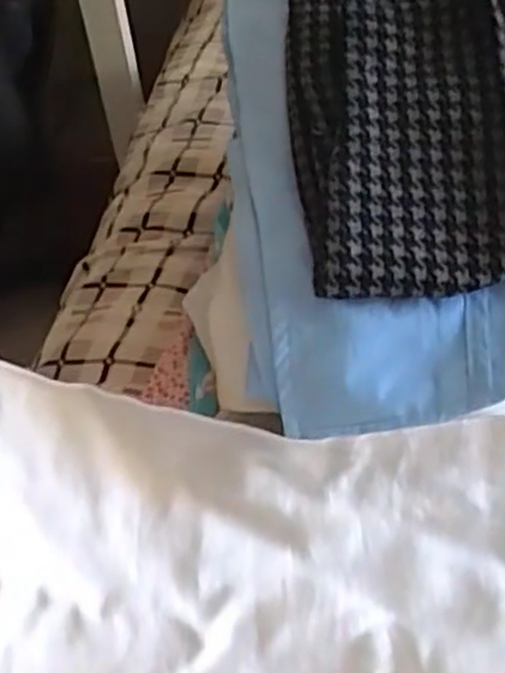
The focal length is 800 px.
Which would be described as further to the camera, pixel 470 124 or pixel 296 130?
pixel 296 130

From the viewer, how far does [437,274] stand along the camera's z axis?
0.373 meters

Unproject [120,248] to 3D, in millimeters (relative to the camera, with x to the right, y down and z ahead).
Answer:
(-102, -68, 622)

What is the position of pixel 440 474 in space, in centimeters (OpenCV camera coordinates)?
(9.8, 7.1, 41.9)

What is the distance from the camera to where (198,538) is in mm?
428

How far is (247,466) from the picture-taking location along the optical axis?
42.4 cm

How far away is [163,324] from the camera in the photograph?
563mm

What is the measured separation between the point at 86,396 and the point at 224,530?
10.5 cm

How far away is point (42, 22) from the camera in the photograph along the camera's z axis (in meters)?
0.796

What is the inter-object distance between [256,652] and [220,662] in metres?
0.018

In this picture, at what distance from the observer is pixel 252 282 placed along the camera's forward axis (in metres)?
0.429

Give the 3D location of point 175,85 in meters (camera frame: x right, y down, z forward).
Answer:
(-0.075, -0.244, 0.768)

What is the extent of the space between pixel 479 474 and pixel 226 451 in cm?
13.2

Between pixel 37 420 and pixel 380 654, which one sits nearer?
pixel 380 654

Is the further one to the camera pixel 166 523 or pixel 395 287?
pixel 166 523

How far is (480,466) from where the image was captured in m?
0.416

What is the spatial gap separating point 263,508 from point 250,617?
0.053 m

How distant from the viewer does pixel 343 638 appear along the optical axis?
396 mm

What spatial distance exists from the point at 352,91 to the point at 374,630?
0.868 ft

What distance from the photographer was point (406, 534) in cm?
42.6

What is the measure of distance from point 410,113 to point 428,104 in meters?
0.010
